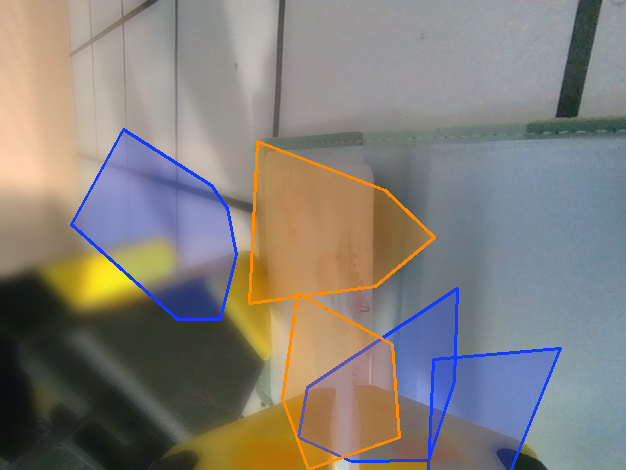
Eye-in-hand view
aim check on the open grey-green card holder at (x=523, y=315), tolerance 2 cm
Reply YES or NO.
NO

